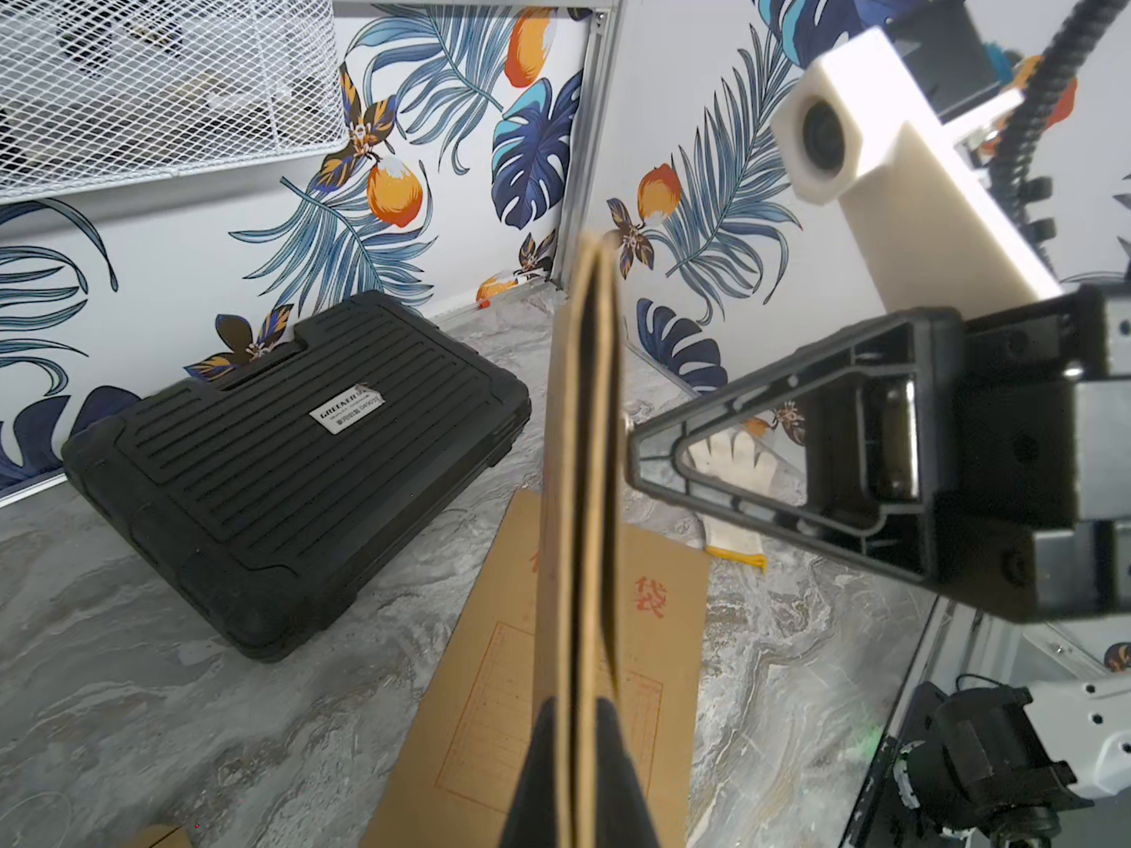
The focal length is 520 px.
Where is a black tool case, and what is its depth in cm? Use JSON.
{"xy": [267, 479], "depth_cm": 46.7}
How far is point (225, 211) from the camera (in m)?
0.501
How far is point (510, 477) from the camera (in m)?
0.619
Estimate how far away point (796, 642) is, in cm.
55.4
